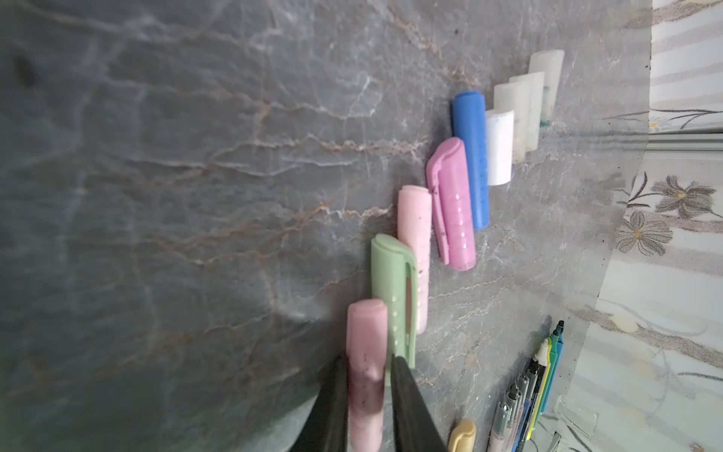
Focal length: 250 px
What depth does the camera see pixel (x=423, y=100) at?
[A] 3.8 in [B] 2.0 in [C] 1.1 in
A
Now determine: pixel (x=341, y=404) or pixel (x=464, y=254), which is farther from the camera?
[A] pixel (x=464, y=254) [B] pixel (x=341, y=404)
A
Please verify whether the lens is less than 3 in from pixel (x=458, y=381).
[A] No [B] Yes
A
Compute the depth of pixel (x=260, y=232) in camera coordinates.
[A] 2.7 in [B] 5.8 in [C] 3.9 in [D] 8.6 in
A
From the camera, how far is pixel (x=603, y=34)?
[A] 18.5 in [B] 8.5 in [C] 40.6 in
B
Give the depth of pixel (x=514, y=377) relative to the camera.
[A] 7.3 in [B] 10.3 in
B
